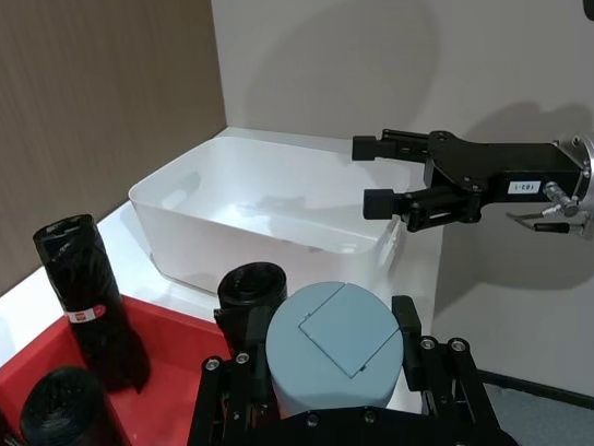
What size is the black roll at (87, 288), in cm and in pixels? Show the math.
Real span ≈ 15.7 cm
Opposite edges: (59, 220), (127, 386)
Apparent span = √((127 - 59)² + (386 - 220)²) = 179 px
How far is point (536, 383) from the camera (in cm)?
107.3
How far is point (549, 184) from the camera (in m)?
0.282
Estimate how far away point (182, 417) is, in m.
0.366
